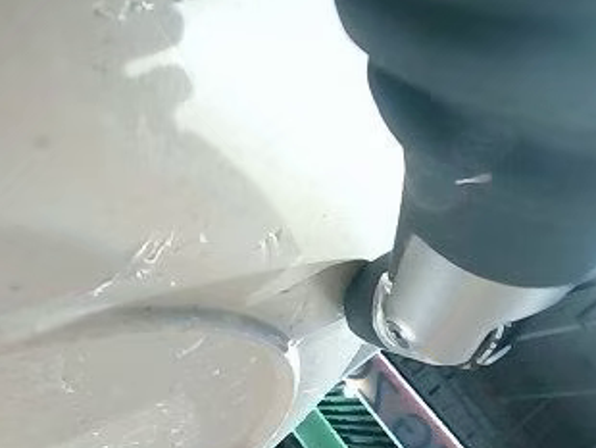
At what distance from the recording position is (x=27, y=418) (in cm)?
16.1

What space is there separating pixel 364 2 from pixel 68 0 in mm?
70

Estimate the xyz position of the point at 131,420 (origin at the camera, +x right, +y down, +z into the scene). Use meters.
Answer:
(-0.045, 0.053, 0.157)

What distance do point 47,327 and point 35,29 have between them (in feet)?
0.243

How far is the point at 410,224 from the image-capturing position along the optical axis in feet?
0.317

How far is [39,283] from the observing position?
14.0 cm

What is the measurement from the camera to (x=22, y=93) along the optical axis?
11.8 cm

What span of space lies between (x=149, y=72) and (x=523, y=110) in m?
0.097

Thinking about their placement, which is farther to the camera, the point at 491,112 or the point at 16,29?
the point at 16,29

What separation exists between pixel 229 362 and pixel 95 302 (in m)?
0.039

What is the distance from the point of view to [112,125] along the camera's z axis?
0.136 metres

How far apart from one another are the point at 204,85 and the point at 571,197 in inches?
3.73

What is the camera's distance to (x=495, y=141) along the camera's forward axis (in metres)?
0.067

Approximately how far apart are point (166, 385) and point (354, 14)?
108 millimetres

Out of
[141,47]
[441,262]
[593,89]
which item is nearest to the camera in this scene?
[593,89]

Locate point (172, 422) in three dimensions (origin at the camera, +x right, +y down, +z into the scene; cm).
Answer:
(-3.7, 5.7, 17.2)

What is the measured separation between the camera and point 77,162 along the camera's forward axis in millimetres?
133

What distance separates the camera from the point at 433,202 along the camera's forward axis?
0.086 m

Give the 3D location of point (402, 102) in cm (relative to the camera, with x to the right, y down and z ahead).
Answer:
(1.3, -1.6, 8.4)

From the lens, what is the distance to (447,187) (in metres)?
0.080

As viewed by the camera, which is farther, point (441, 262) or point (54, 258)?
point (54, 258)

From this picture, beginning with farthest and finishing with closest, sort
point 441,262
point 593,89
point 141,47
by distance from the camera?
point 141,47 → point 441,262 → point 593,89

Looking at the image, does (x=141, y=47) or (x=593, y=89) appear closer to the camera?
(x=593, y=89)
